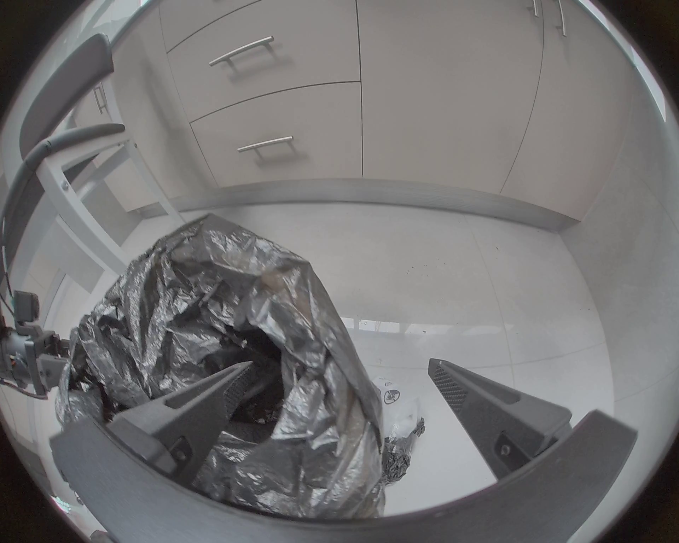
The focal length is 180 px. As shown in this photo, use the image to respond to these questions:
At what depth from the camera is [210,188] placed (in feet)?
1.640

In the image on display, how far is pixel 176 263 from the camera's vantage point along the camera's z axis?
0.373 ft

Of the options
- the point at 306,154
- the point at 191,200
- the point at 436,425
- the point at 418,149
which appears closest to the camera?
the point at 436,425

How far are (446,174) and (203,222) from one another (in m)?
0.494

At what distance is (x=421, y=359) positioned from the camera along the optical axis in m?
0.281

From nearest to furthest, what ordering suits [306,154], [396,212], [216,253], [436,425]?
[216,253]
[436,425]
[306,154]
[396,212]

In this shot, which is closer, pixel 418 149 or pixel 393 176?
pixel 418 149

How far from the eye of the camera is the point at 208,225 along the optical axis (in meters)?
0.113

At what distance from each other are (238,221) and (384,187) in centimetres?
48.5

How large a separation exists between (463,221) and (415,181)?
21.0 cm

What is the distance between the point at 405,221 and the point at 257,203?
519mm

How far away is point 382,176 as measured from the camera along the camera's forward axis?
1.369ft

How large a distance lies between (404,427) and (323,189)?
0.590 meters

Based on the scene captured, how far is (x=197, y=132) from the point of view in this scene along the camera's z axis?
33.8 centimetres

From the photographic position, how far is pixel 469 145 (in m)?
0.302

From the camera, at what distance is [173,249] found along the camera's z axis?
111 millimetres

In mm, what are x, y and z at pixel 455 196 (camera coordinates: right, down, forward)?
(351, -230, 465)

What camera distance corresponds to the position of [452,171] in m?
0.366

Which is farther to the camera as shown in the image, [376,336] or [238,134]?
[238,134]

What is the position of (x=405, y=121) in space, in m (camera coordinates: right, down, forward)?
(0.140, -0.316, 0.299)

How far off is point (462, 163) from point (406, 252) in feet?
0.851

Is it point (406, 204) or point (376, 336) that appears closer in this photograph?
point (376, 336)

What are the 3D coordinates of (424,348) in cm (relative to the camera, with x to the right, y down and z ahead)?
(15.2, 13.5, 29.2)
